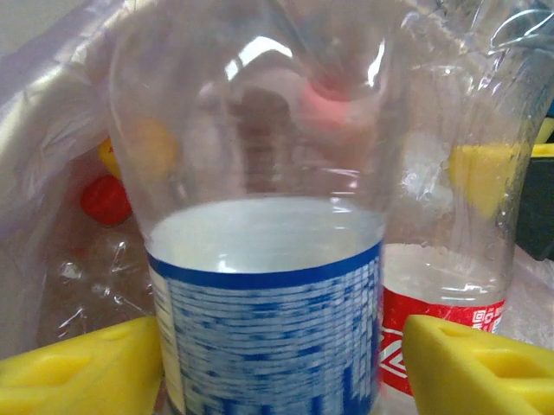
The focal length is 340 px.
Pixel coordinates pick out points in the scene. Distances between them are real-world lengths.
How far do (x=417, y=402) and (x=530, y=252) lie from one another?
134 millimetres

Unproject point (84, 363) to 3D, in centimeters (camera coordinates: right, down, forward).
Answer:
(-4.0, 3.3, 7.0)

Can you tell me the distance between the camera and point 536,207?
0.540 ft

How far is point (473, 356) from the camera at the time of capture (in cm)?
6.7

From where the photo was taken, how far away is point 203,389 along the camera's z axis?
3.10 inches

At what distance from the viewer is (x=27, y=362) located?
6.7cm

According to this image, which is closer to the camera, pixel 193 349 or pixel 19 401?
pixel 19 401

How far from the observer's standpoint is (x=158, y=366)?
0.296ft

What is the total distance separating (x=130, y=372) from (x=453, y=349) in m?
0.069

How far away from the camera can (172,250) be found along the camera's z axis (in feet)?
0.265

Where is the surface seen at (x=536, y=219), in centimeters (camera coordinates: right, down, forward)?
(12.8, 0.6, 16.7)

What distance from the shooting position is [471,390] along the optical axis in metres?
0.061

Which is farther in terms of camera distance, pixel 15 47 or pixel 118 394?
pixel 15 47

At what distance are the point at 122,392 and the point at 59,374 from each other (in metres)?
0.014

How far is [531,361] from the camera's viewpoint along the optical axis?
0.218 ft

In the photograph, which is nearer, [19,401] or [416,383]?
[19,401]

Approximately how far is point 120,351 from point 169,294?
1.5 centimetres
